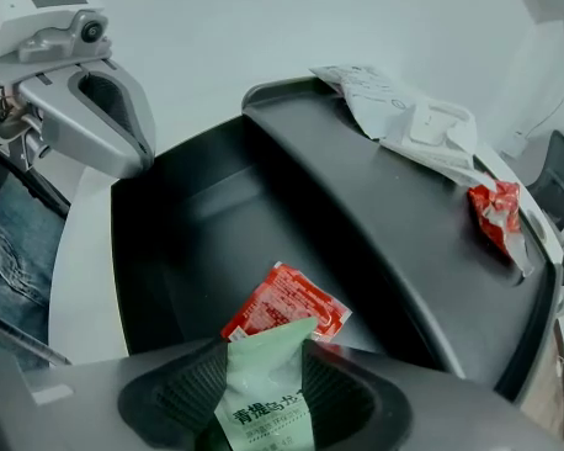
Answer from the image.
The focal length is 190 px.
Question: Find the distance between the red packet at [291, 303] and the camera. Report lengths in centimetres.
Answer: Approximately 11.2cm

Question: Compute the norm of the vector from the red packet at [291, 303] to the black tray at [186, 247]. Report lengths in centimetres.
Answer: Approximately 10.1cm

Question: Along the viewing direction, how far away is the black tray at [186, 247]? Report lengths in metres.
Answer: Approximately 0.148m

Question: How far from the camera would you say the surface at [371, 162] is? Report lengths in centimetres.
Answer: Approximately 10.2cm

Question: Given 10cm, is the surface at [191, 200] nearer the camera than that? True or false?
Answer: False

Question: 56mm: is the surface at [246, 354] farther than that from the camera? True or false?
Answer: True

